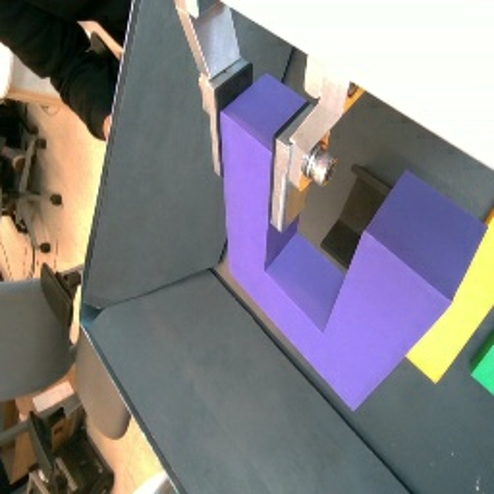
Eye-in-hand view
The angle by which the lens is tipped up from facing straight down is 33°.
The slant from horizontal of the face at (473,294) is 0°.
